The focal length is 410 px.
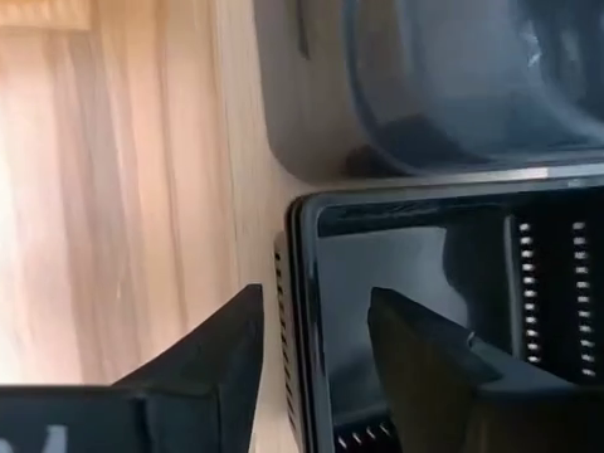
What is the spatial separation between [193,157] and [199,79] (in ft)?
0.133

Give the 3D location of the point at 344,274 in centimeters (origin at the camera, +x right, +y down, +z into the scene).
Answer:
(2.1, 2.5, 21.1)

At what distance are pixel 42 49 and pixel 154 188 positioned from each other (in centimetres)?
7.9

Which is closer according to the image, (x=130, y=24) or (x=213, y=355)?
(x=213, y=355)

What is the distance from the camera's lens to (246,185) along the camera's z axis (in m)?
0.187

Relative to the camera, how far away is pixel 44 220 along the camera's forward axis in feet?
0.589

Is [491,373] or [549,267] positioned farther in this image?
[549,267]

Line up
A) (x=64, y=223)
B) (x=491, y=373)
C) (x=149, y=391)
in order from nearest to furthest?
1. (x=149, y=391)
2. (x=491, y=373)
3. (x=64, y=223)

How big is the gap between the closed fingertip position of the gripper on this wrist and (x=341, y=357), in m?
0.112

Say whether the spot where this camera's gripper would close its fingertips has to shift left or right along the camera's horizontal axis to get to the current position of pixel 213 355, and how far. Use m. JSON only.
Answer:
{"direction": "left", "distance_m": 0.020}

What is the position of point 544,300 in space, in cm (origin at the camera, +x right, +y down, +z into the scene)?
(13.6, 4.1, 23.3)

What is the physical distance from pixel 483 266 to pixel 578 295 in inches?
1.86

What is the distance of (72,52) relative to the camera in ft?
0.602

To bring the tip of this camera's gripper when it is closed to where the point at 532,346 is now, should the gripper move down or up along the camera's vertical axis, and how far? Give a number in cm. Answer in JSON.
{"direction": "down", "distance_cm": 5.0}

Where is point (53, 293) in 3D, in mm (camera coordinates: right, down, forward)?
(-114, 31, 181)

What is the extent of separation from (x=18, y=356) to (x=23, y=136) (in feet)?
0.324

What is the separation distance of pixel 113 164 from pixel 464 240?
193mm

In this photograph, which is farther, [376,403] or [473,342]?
[376,403]

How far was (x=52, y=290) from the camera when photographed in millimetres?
181

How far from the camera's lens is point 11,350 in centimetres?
17.5

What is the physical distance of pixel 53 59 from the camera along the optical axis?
0.592 feet

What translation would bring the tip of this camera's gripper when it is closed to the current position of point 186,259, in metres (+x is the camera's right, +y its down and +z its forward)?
(-0.065, -0.002, 0.096)

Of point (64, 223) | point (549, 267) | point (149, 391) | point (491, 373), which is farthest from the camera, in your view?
point (549, 267)

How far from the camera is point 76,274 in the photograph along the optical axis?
0.606 feet

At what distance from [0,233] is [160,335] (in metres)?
0.085

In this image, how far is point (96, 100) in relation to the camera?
18.8 centimetres

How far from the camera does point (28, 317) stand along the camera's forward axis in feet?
0.581
